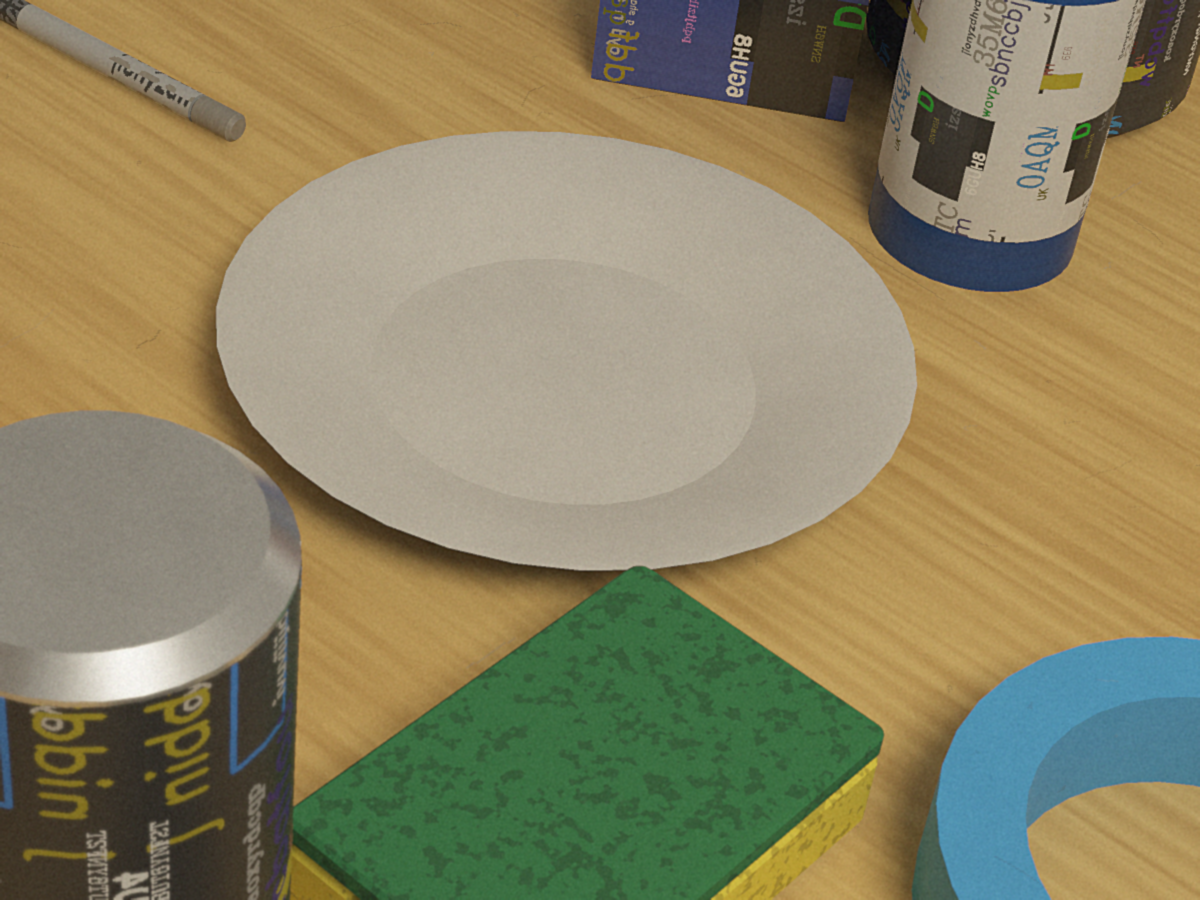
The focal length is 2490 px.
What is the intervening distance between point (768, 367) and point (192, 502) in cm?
25.9

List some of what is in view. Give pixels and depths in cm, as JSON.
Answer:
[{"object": "sponge", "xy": [600, 770], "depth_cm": 43.6}]

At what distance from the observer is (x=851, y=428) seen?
532 millimetres

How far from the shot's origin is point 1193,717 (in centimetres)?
47.1

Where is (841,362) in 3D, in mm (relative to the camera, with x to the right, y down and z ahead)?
(54, -19, 552)

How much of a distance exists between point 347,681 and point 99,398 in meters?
0.098

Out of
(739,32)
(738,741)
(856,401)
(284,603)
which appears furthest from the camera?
(739,32)

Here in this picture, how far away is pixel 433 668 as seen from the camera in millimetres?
486

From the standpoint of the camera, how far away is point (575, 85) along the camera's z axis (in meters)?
0.650

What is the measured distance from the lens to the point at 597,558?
0.489 m

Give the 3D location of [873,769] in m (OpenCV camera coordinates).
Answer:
(0.050, 0.058, 0.455)

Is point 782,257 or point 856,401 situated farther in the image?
point 782,257

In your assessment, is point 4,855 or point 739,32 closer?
point 4,855

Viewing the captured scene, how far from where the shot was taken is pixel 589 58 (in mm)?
661

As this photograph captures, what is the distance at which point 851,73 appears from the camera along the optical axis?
63.9 centimetres

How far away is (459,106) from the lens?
25.07 inches

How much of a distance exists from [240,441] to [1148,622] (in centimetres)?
19.5

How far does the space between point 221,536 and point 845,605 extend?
0.728 feet
